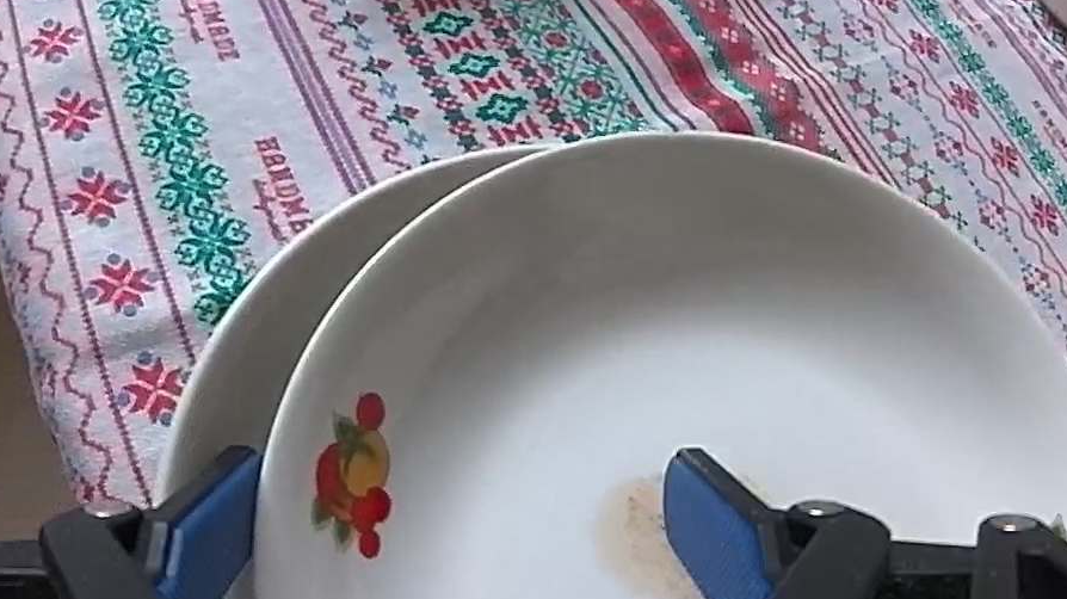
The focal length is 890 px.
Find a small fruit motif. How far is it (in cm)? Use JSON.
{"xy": [351, 480], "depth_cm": 14.7}
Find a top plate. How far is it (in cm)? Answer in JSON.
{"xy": [673, 408], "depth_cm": 17.8}
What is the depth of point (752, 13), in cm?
31.0
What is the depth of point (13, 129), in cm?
22.1
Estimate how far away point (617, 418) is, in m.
0.175
